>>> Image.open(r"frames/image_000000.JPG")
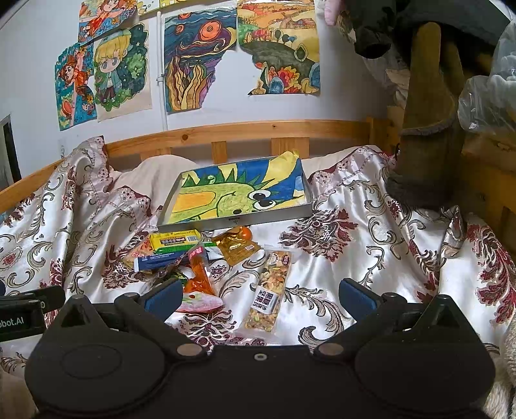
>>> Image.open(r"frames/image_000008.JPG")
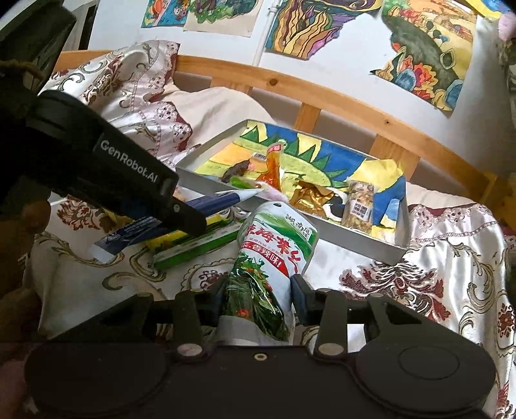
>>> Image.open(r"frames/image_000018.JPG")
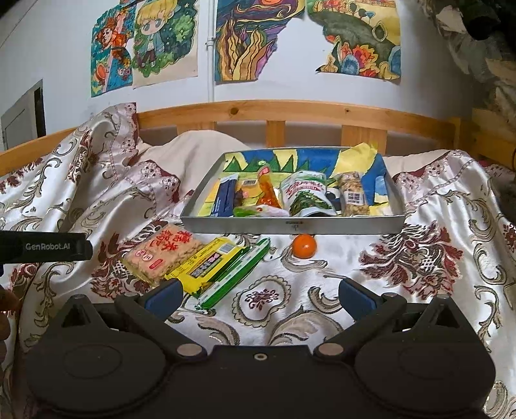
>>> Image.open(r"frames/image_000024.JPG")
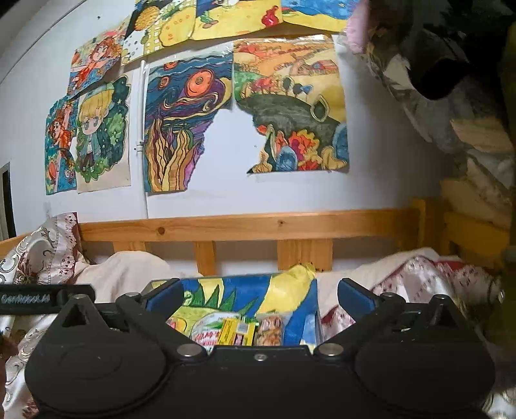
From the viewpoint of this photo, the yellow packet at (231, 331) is three hundred thirty-one millimetres away.
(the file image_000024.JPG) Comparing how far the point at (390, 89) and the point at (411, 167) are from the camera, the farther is the point at (411, 167).
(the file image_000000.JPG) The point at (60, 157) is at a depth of seven hundred ninety-five millimetres.
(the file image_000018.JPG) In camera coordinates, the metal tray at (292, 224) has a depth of three hundred forty-five millimetres.
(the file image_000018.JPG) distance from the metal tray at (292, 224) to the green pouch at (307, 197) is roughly fifty-nine millimetres
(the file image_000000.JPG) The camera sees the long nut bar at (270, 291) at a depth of three hundred five millimetres.
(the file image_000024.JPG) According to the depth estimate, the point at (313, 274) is four hundred twenty-six millimetres from the camera.
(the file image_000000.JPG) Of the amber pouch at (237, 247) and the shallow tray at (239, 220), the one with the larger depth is the shallow tray.
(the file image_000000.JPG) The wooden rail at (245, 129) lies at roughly seven hundred four millimetres from the camera.
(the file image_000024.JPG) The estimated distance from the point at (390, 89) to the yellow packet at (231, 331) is five hundred thirty-nine millimetres.
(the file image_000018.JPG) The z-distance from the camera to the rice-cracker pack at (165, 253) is three hundred eight millimetres.
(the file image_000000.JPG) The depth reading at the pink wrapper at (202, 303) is three hundred one millimetres.
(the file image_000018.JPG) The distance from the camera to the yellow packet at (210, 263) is two hundred ninety-nine millimetres.
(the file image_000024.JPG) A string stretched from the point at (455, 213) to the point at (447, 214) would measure twenty-two millimetres.
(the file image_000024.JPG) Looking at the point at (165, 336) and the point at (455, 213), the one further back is the point at (455, 213).
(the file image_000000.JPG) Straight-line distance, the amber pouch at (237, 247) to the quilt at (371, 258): two hundred forty millimetres.
